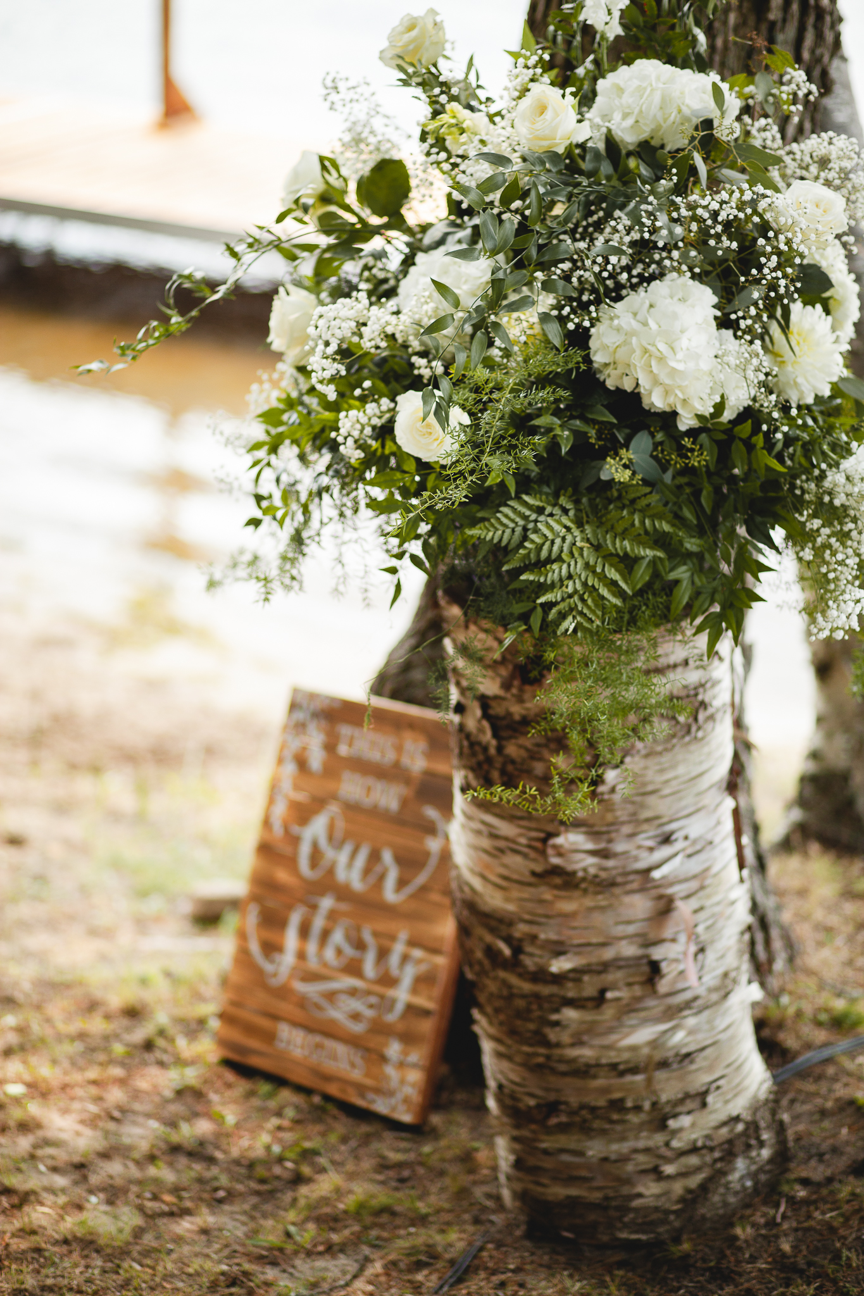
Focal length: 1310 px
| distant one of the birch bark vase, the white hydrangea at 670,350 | the birch bark vase |
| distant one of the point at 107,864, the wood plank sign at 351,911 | the point at 107,864 |
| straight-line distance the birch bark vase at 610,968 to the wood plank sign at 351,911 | 0.58 metres |
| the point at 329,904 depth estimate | 1.89 metres |
